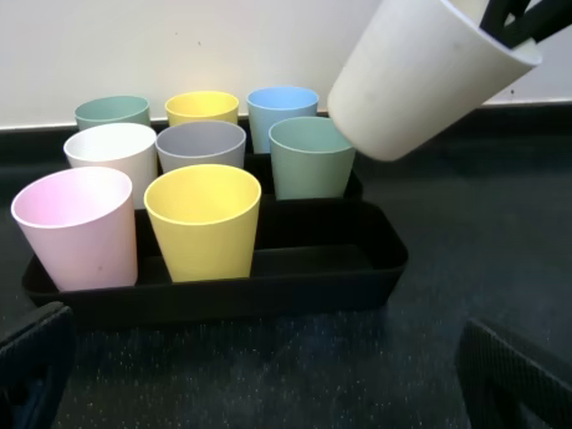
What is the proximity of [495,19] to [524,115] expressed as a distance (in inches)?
15.43

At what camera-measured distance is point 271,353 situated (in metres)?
0.263

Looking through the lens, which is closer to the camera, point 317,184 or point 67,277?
point 67,277

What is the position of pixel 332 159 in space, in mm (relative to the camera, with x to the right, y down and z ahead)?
(36, -43, 321)

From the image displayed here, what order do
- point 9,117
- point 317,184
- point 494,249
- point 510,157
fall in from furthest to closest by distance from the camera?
point 510,157 → point 9,117 → point 494,249 → point 317,184

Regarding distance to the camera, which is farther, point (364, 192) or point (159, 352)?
point (364, 192)

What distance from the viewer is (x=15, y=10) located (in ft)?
1.312

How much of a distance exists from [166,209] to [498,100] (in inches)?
18.11

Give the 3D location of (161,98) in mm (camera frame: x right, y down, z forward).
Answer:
(-151, -140, 473)

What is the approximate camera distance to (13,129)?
0.453 meters

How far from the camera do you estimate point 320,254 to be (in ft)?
1.140

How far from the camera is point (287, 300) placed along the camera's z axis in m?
0.278

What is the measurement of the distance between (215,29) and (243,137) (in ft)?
0.586

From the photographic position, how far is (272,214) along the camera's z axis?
33.1 cm

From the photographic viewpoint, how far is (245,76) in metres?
0.474

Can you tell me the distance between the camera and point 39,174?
0.453 meters

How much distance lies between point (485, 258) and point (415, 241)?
55 millimetres
